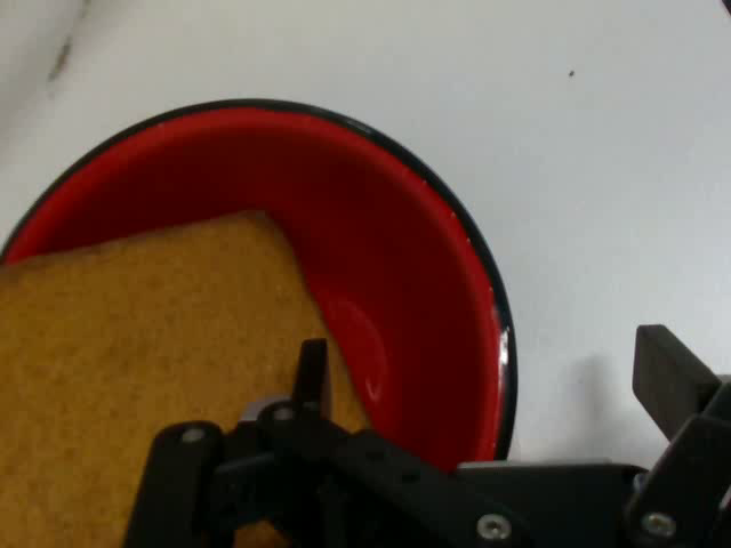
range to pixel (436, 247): 9 inches
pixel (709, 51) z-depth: 11 inches
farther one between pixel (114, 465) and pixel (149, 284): Pixel (149, 284)
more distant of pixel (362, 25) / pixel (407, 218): Pixel (362, 25)
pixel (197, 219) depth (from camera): 9 inches
